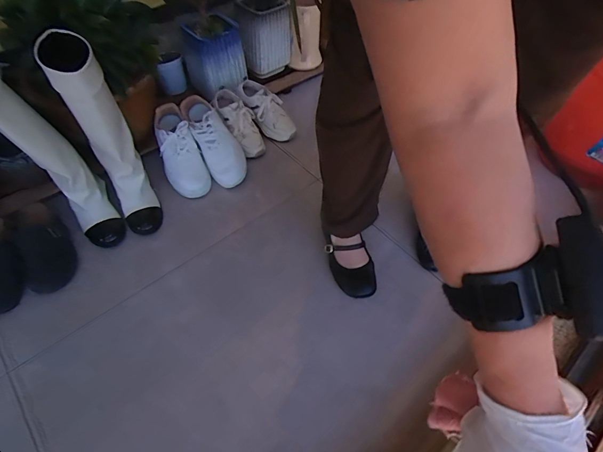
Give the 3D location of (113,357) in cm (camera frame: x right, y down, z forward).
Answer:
(-38.2, 26.6, 73.0)

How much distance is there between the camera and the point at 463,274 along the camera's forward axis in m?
0.22

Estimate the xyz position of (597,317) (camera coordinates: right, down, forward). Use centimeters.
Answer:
(16.2, 5.0, 19.7)

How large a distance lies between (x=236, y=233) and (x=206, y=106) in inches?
14.43

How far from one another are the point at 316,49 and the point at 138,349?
1.09m

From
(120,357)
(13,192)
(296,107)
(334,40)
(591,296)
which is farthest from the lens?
(296,107)

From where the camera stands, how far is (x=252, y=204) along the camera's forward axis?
999 millimetres

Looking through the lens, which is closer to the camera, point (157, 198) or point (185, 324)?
point (185, 324)

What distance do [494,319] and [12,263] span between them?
90.4cm

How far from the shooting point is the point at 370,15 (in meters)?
0.20

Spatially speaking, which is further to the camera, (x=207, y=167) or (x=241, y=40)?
(x=241, y=40)

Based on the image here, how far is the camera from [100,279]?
31.19 inches

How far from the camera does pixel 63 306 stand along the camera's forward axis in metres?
0.75

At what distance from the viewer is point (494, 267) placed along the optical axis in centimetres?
21.3

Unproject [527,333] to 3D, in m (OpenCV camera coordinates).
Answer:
(0.132, 0.063, 0.211)

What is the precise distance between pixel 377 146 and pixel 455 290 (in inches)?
18.50

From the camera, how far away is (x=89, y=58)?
622mm

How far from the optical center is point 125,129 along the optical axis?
30.81 inches

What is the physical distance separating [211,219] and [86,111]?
14.71 inches

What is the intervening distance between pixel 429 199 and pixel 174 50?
1068mm

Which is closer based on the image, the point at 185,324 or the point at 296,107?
the point at 185,324

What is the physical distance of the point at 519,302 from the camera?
20.8 cm

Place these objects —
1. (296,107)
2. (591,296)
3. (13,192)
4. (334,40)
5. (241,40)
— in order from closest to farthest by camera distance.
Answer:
1. (591,296)
2. (334,40)
3. (13,192)
4. (241,40)
5. (296,107)
